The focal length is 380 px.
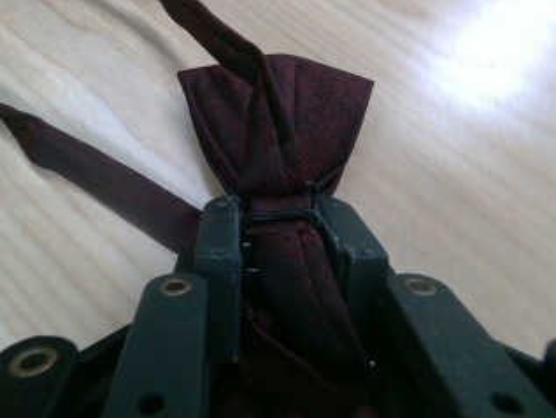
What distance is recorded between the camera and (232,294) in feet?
0.24

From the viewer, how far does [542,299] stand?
128 millimetres

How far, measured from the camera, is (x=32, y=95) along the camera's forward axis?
0.373 ft

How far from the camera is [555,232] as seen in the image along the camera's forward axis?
0.14 meters

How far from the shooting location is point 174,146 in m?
0.12

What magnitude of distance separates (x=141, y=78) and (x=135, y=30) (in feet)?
0.06

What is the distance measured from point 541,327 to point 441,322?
8.3 cm

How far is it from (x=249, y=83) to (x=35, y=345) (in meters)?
0.08

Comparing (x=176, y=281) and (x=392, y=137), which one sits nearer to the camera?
(x=176, y=281)

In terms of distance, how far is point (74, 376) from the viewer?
53mm

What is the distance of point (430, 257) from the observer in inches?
4.91

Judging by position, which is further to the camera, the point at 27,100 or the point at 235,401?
the point at 27,100

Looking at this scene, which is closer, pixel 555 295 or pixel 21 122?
pixel 21 122

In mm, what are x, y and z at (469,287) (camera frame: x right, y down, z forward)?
(59, 24, 124)

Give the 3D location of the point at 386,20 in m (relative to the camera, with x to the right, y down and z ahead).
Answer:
(0.041, -0.072, 0.150)

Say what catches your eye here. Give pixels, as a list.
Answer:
- dark red bow tie (278, 111)

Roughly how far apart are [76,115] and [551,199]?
0.16 m

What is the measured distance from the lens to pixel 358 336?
0.08 meters
